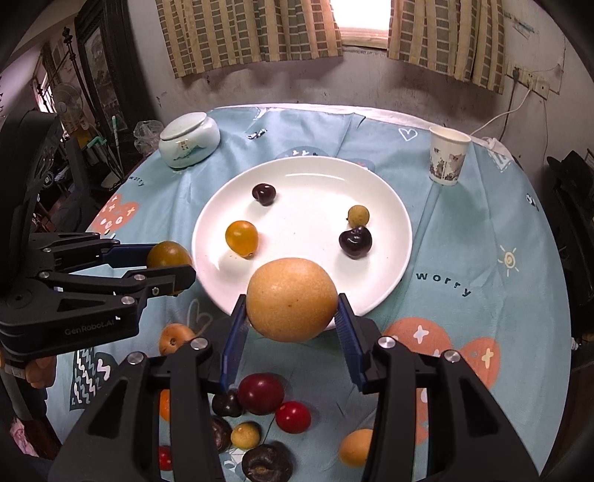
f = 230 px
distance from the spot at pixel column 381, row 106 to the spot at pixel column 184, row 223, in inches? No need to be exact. 37 in
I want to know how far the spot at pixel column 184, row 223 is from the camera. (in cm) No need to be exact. 31 cm
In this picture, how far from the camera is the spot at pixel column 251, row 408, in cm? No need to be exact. 15 cm
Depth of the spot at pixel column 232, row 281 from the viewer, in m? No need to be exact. 0.24 m
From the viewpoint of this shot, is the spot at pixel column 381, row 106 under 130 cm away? Yes
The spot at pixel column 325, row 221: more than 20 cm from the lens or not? Yes
